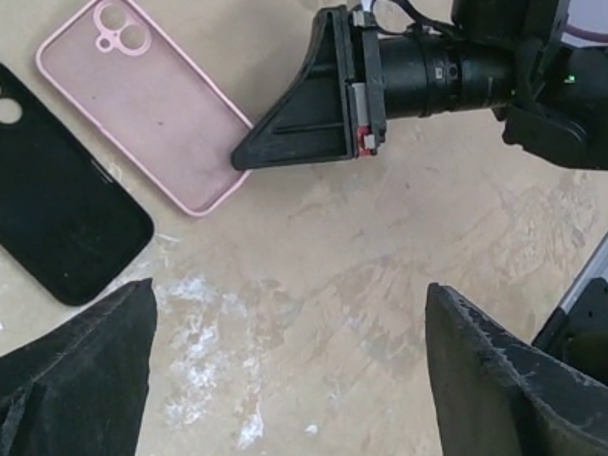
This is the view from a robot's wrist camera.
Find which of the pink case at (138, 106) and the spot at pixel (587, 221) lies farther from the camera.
spot at pixel (587, 221)
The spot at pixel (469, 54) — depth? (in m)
0.432
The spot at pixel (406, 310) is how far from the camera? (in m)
0.541
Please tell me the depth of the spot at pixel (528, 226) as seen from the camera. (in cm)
64.8
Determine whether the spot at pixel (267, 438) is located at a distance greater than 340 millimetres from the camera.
Yes
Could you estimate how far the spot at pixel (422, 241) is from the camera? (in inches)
22.4
